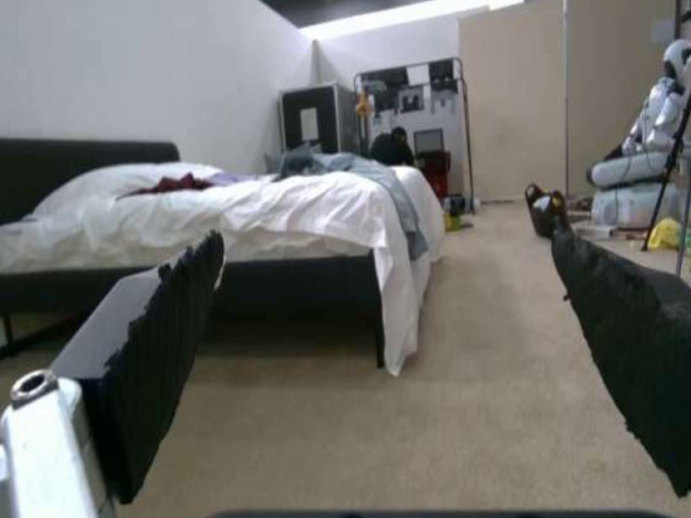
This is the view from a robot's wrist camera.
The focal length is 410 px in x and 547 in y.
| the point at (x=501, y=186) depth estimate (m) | 5.57 |
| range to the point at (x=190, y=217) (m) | 1.71 |
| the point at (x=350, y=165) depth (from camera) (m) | 1.90 |
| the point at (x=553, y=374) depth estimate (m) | 1.39 |
